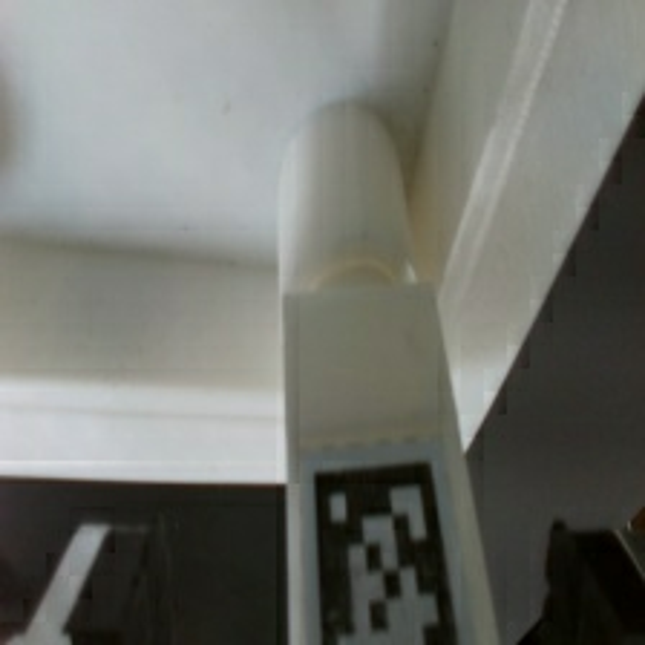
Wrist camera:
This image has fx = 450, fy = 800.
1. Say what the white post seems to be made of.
It seems to be made of white plastic.
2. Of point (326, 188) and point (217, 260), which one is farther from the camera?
Point (217, 260)
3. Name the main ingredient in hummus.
Chickpeas
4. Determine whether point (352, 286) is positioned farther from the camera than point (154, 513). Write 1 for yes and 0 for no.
0
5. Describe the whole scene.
A white panel with raised edges fills the upper part of the view, and a white post with a rounded section and a square section sits at its corner. A black-and-white patterned marker is stuck on the post's square section. The background below and to the right is dark, with parts of dark gripper fingers at the lower edges.
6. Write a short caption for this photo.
A white post with a black-and-white marker stands in the corner of a white panel with raised edges.
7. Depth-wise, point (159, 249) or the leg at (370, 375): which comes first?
The leg at (370, 375)
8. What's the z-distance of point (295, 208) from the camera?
Roughly 0.107 m
